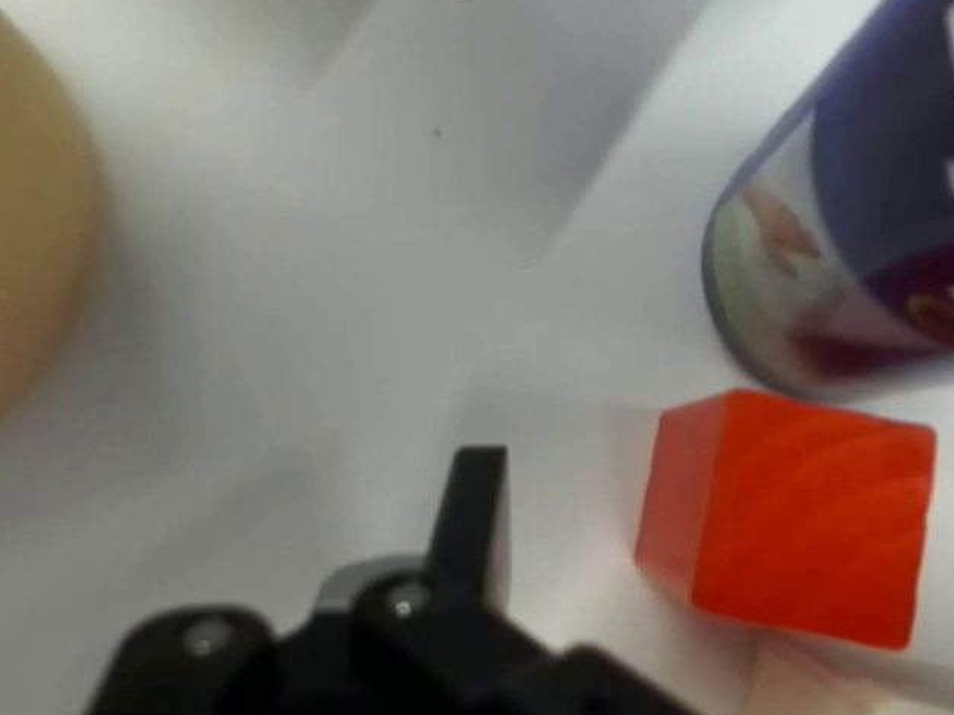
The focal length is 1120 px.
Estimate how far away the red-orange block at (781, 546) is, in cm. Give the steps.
Actual span ~ 2.9 cm
Endpoints: (767, 626), (808, 403)
Apparent span = sqrt((808 - 767)**2 + (626 - 403)**2) = 227 px
Depth = focal length * actual span / apparent span = 1120 * 2.9 / 227 = 14.3 cm
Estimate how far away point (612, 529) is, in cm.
20.2
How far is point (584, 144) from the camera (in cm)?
20.8
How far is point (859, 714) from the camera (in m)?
0.148
